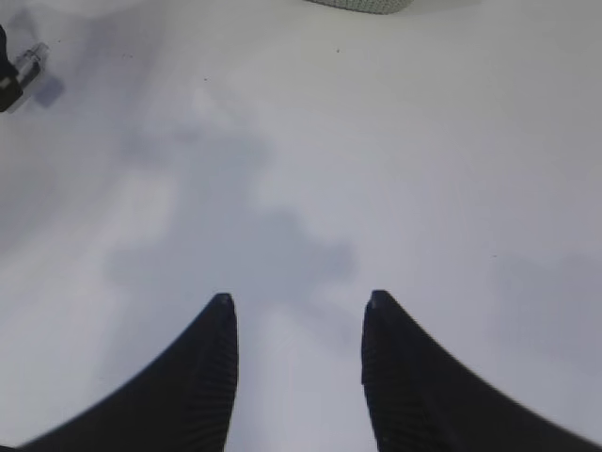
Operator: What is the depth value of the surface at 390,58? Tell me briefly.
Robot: 0.379 m from the camera.
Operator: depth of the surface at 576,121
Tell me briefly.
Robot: Around 0.370 m.
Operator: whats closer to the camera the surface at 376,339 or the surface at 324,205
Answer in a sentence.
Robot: It's the surface at 376,339.
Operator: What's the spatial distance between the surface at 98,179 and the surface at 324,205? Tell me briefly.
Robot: Best guess: 0.165 m.
